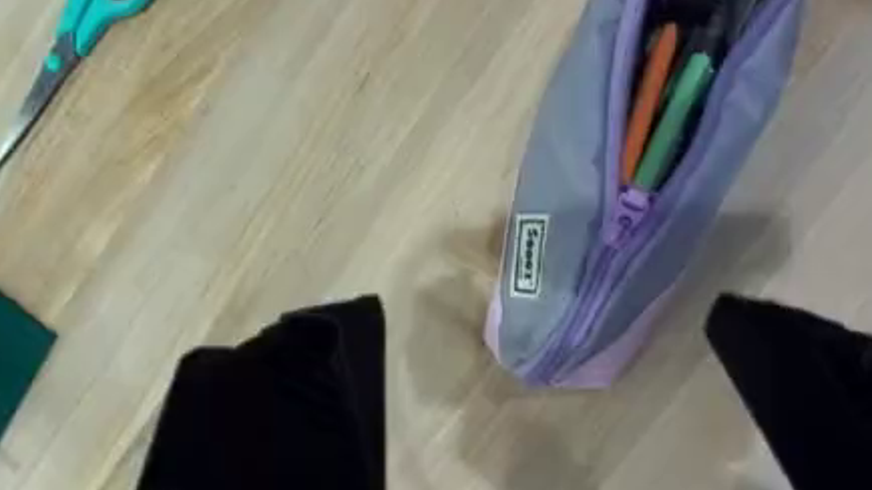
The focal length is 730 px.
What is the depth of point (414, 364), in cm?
40.8
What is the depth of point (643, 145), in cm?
33.4
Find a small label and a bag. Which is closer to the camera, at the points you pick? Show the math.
Small label: pixel (531, 223), depth ≈ 32.2 cm
Bag: pixel (607, 233), depth ≈ 28.9 cm
Compare the depths: 28.9 < 32.2
Closer to the camera: bag
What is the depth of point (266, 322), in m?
0.434
